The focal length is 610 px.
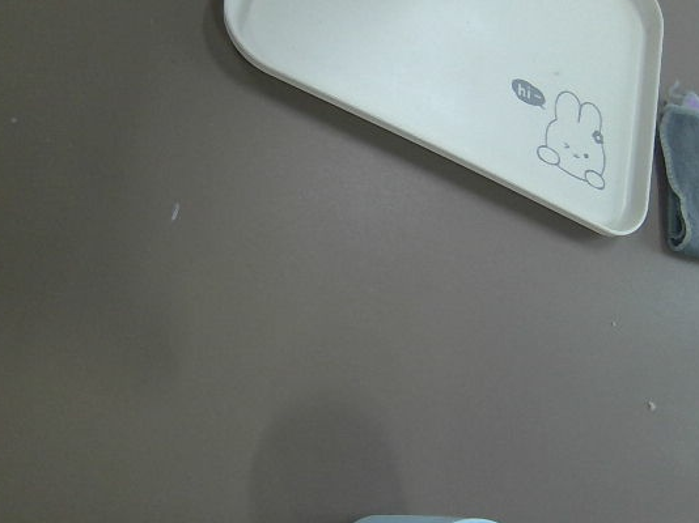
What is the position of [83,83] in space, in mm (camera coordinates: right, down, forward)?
(-127, -85, 290)

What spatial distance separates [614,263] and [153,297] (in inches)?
11.85

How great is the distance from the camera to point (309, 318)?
31.3 cm

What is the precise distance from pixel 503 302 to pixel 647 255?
0.441ft

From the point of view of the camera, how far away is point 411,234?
350 millimetres

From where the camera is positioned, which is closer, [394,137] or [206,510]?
[206,510]

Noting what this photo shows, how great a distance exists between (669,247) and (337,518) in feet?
1.011

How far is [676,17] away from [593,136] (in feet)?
0.543

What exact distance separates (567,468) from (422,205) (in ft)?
0.586

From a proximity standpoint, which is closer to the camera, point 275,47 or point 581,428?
point 275,47

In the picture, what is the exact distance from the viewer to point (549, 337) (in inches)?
14.83

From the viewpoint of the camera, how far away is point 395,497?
31.1 cm

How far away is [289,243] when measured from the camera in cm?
31.7

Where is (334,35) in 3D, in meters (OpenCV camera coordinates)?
(-0.009, -0.131, 0.356)

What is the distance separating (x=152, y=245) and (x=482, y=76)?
0.238 metres

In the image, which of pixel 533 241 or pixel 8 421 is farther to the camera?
pixel 533 241

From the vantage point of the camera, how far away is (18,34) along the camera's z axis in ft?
0.927

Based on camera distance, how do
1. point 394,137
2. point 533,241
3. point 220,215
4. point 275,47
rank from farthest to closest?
point 533,241, point 394,137, point 275,47, point 220,215

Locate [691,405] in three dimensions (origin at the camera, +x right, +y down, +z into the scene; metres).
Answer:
(0.233, 0.099, 0.416)

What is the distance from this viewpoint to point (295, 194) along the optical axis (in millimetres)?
325

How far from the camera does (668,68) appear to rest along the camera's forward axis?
48.5 cm

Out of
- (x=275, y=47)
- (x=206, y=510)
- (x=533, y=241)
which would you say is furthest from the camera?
(x=533, y=241)

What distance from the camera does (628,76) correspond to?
0.460m
